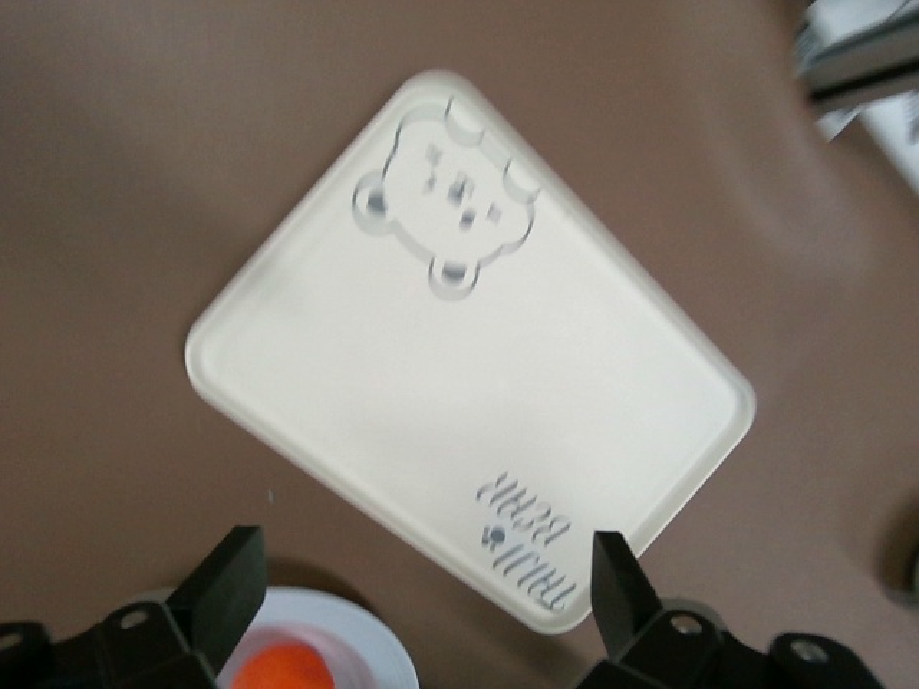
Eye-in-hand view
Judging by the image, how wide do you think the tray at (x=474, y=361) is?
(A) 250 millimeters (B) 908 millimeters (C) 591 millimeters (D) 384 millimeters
(D) 384 millimeters

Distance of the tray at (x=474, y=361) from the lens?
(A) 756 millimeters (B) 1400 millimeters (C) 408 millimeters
(C) 408 millimeters

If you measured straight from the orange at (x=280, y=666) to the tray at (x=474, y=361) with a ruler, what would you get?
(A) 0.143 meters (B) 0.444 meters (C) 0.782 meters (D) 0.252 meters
(D) 0.252 meters

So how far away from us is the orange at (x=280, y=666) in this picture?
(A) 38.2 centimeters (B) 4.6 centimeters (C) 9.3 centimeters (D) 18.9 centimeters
(A) 38.2 centimeters

